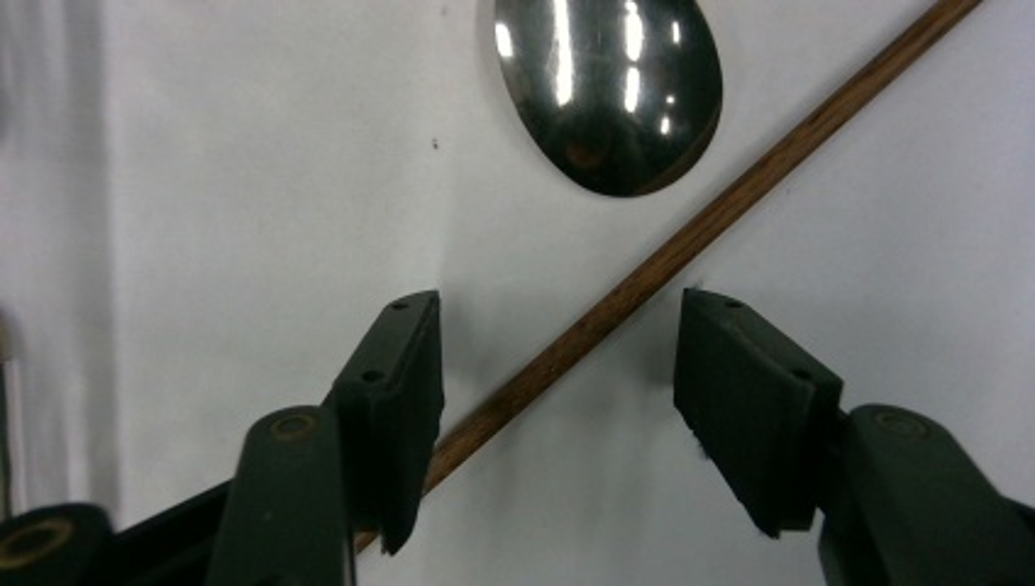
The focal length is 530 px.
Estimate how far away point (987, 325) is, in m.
0.103
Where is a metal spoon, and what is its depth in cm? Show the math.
Position in the image: (609, 62)
Edge pixels: (513, 98), (721, 98)
Size in the image = 721 − 513 = 208 px
Actual size ≈ 3.9 cm
Depth = focal length × actual size / size in the image = 530 × 3.9 / 208 = 9.9 cm
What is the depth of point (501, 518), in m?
0.118
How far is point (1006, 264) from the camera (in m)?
0.101
